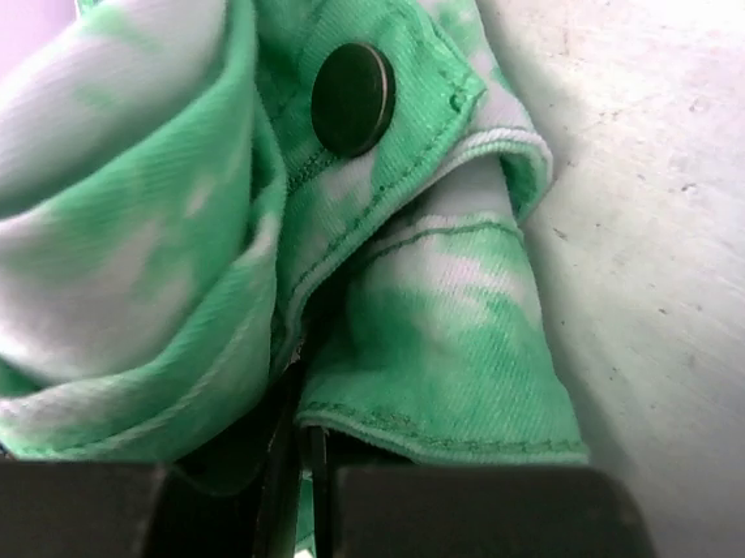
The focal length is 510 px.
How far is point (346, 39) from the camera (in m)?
0.083
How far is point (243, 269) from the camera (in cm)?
7.3
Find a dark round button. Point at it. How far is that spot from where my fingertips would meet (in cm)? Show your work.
Where the fingertips would meet: pixel (311, 377), depth ~ 14.9 cm
Dark round button: pixel (352, 98), depth ~ 8.1 cm
Forward = object depth - fingertip depth = 8.1 - 14.9 = -6.8 cm
Right of the fingertips ~ 0.9 cm
Down from the fingertips ~ -5.2 cm
Straight-line distance = sqrt(forward**2 + right**2 + down**2) = sqrt((-6.8)**2 + 0.9**2 + (-5.2)**2) = 8.6 cm
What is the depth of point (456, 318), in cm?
7.4
